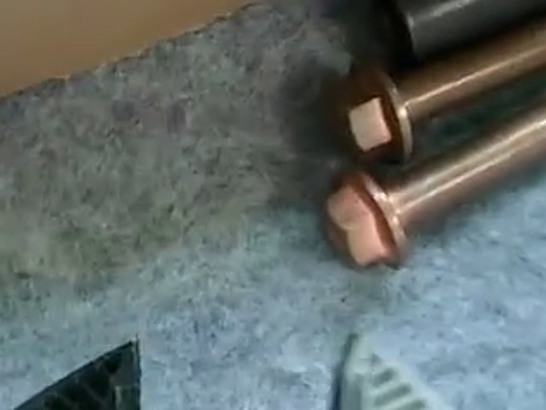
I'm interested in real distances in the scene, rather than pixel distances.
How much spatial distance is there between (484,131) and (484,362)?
0.135 feet

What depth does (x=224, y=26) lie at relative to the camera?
14.8 centimetres

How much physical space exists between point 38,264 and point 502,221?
0.086 m

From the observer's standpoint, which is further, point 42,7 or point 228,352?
point 228,352

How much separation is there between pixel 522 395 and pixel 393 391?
0.041 m

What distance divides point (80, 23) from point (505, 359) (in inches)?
3.70

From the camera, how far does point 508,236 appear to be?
0.147 metres

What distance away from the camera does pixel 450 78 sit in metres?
0.137

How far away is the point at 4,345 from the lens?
14.1cm

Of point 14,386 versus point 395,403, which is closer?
point 395,403

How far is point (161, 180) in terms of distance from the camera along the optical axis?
5.70 inches

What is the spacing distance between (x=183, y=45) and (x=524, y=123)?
6.2cm

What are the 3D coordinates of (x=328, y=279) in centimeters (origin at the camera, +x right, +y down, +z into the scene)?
(1.0, 1.4, 14.5)

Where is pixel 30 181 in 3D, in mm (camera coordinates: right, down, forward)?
(-46, -5, 143)

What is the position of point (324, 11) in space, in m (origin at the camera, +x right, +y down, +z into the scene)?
(0.009, -0.036, 0.149)

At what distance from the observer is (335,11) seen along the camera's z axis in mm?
149

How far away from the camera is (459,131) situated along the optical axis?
14.8 cm

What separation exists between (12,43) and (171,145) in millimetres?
39

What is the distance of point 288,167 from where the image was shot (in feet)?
0.479

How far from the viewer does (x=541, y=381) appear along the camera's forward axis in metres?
0.145
